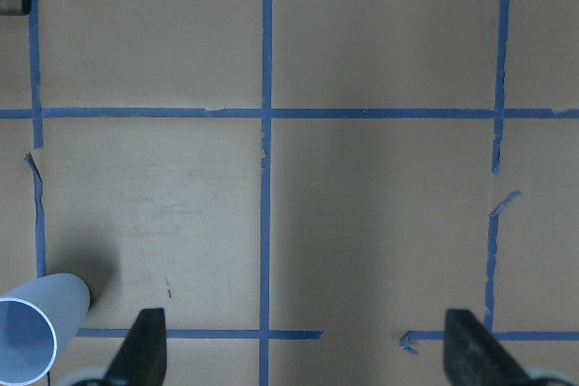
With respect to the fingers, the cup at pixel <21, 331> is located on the left.
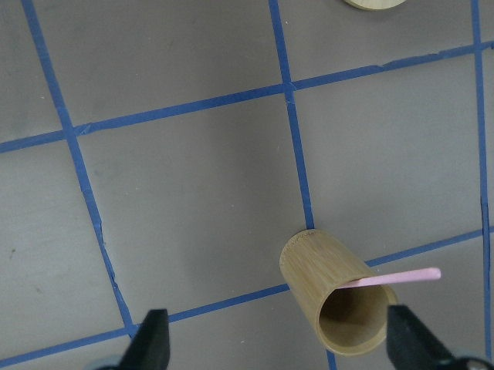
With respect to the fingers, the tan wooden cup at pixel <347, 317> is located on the right.
